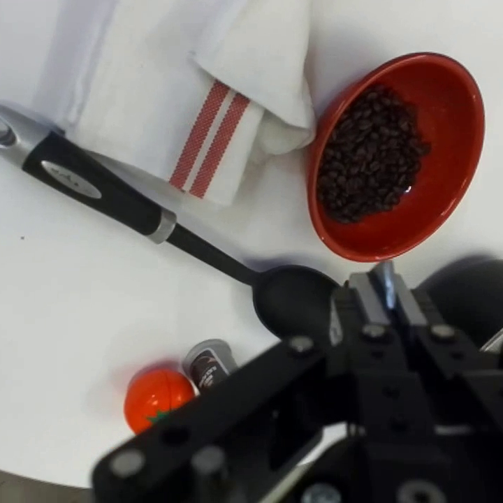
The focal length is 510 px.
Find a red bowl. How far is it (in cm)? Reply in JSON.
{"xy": [451, 140], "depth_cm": 41.9}
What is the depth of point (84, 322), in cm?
38.7
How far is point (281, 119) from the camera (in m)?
0.328
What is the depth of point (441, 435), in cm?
9.0
